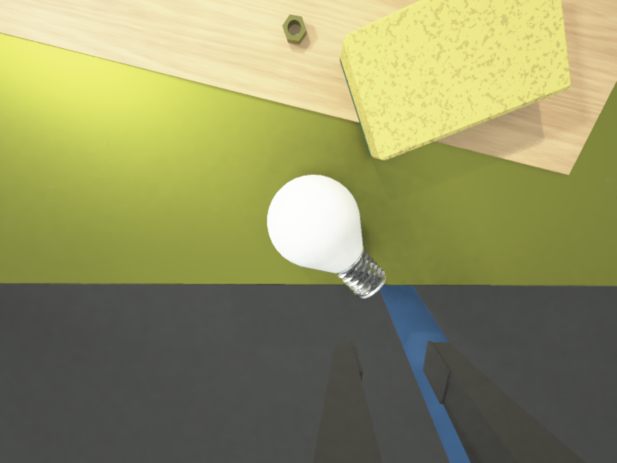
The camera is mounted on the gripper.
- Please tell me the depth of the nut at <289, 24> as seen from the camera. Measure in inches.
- about 6.7 inches
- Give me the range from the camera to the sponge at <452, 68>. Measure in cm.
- about 14.6 centimetres
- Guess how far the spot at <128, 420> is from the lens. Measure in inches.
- about 54.3 inches
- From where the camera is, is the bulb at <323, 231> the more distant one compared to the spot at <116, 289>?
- no
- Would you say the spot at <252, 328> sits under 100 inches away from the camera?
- yes
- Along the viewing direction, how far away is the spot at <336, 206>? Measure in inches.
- about 6.2 inches
